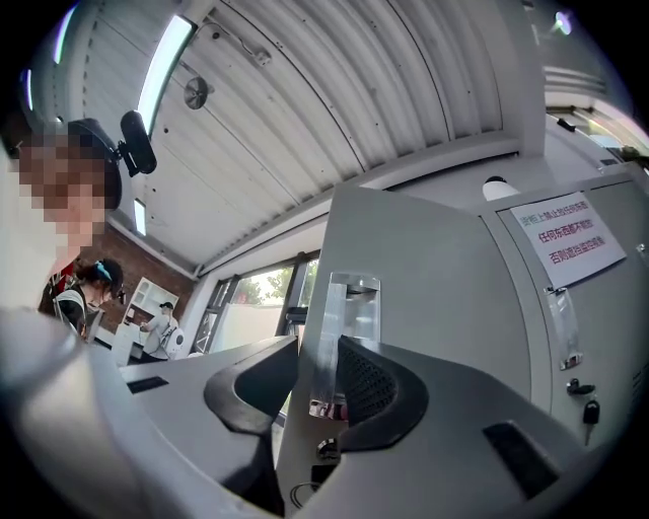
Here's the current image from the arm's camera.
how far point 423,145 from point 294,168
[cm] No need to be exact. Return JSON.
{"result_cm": 106}
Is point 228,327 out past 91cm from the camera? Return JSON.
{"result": true}
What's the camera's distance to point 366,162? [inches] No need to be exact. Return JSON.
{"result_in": 43}
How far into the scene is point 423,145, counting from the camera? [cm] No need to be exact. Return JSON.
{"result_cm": 85}
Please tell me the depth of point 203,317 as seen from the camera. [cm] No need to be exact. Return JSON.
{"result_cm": 274}
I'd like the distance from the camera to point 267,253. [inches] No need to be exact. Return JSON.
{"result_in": 75}
